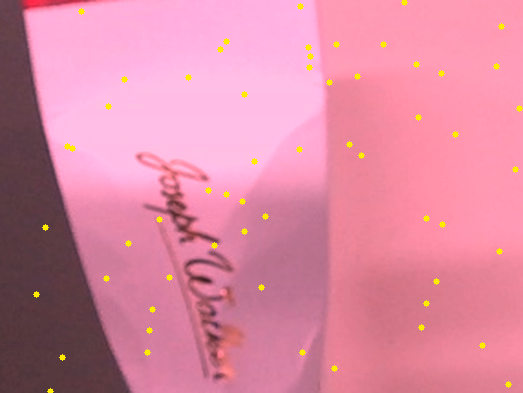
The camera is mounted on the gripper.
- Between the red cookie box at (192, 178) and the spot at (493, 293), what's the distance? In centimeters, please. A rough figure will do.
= 23
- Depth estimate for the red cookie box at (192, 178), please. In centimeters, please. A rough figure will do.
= 9
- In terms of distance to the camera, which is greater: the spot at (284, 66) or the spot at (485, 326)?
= spot at (485, 326)
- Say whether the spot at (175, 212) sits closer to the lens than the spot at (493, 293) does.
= yes
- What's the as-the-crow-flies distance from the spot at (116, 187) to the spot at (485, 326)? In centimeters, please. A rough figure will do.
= 23
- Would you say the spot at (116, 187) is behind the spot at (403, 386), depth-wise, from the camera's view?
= no
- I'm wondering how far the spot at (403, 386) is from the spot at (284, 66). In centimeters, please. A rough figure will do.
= 24
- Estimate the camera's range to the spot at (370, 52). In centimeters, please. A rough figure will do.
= 28
